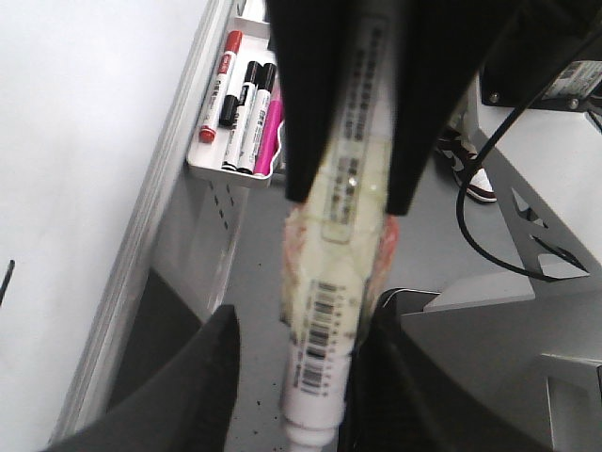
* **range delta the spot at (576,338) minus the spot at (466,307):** -8.2 inches.
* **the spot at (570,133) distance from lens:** 17.3 inches.
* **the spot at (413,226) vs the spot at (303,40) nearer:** The spot at (303,40).
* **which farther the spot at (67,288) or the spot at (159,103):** The spot at (159,103).
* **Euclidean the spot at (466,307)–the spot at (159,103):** 22.2 inches.
